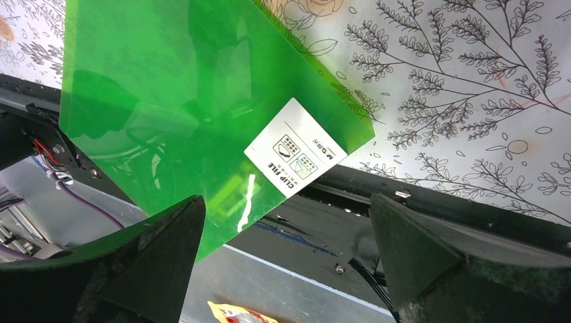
Estimate the distance between the camera and the spot at pixel <56, 60>. [m] Just the number.
=> 0.300
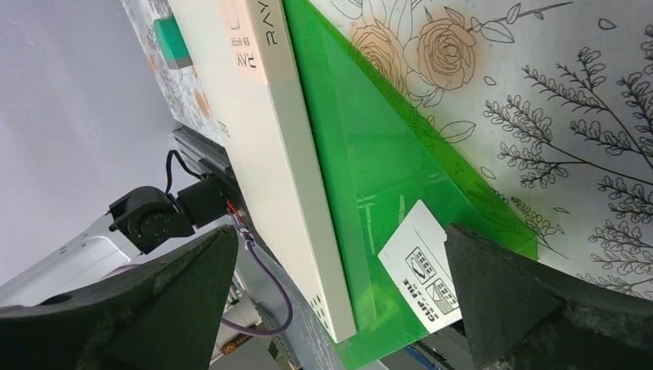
Estimate the distance between the camera and the spot at pixel <117, 114>. [m] Just the number.
=> 0.730
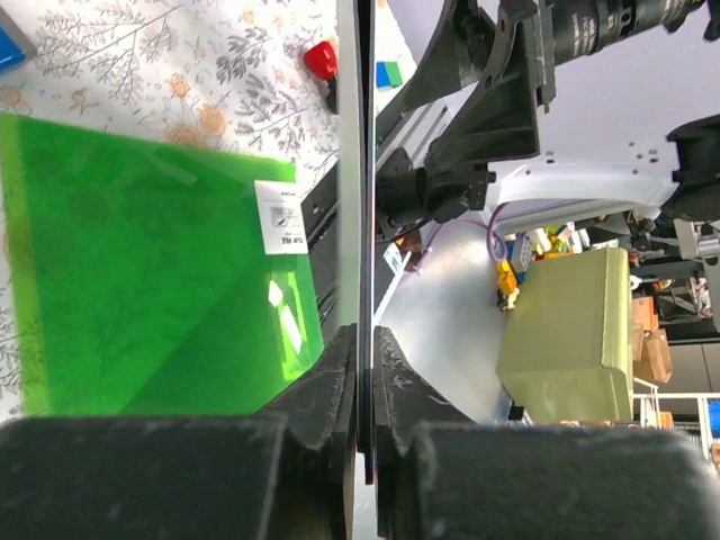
Estimate the distance between the camera and the spot at pixel <300, 358>. [m] Just the number.
=> 0.461
